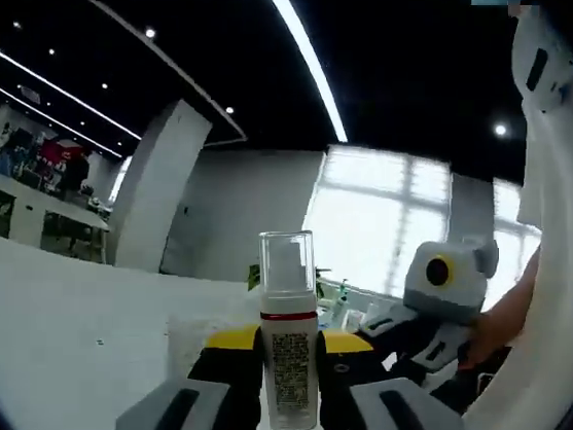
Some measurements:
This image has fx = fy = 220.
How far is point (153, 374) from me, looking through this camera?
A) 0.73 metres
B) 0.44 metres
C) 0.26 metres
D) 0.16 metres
C
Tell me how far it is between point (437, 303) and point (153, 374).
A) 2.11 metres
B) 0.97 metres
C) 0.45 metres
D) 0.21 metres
C
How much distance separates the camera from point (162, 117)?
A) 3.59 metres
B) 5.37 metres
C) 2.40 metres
C
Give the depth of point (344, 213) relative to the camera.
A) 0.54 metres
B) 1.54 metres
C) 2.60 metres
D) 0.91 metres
C
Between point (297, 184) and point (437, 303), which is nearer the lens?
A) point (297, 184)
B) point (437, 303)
B
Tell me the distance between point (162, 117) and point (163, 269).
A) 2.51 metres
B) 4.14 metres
A
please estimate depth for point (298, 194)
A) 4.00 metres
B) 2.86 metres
B
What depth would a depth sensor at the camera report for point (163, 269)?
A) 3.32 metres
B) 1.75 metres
A
